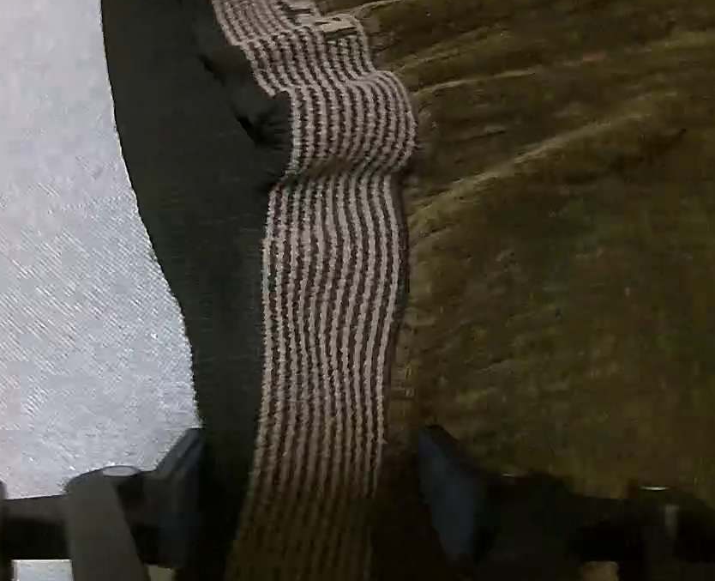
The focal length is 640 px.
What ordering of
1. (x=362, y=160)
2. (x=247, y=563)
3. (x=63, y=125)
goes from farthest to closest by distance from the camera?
(x=63, y=125) → (x=362, y=160) → (x=247, y=563)

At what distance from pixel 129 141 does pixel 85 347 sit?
63 millimetres

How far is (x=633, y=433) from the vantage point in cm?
16.8

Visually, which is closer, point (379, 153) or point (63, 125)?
point (379, 153)

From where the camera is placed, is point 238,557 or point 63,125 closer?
point 238,557

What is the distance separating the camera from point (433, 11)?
0.588ft

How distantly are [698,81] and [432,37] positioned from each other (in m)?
0.092

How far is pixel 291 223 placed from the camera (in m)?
0.162

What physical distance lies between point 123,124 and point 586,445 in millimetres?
166

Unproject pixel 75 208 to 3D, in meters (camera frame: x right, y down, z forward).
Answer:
(-0.088, -0.026, 0.185)

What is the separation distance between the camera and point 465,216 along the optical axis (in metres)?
0.170

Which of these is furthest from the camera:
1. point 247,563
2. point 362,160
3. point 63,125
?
point 63,125

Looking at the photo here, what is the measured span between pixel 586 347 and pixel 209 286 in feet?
0.345

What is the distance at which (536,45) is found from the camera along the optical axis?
18.1cm

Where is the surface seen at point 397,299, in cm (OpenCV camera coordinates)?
(1.0, 0.2, 16.3)

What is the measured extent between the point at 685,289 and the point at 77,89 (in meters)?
0.207

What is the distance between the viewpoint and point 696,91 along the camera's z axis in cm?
18.3

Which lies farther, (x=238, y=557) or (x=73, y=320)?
(x=73, y=320)

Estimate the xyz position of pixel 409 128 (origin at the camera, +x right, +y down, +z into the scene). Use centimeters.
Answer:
(1.4, -4.4, 17.2)

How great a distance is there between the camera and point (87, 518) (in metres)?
0.082

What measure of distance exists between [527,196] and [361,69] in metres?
0.059

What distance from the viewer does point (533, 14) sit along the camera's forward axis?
18.1cm

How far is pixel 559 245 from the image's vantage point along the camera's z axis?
0.175 m
